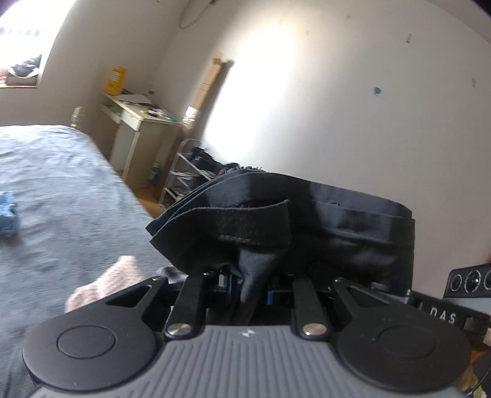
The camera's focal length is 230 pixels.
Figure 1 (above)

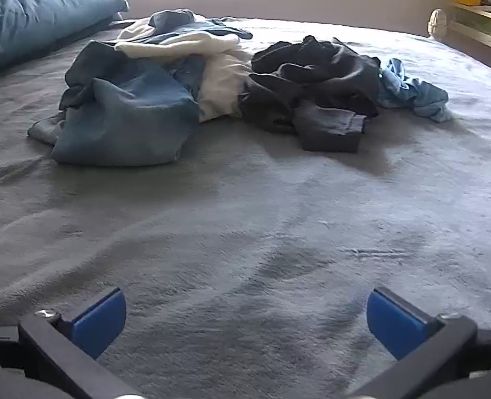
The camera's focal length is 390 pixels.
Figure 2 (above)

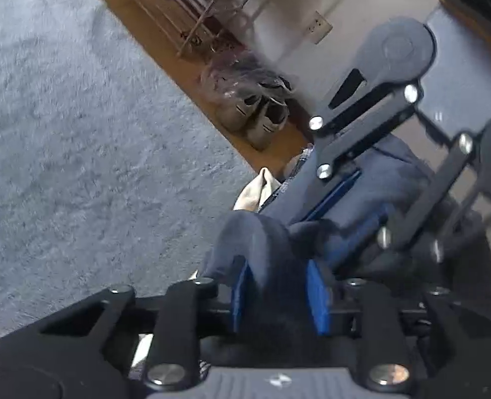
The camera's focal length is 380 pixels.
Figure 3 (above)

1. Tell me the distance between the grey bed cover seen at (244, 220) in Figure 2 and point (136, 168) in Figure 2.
Around 0.18 metres.
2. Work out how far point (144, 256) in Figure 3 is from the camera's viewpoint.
Around 0.24 metres.
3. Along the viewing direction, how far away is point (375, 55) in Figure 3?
Around 0.17 metres.
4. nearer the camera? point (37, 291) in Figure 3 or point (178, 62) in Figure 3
Point (37, 291) in Figure 3.
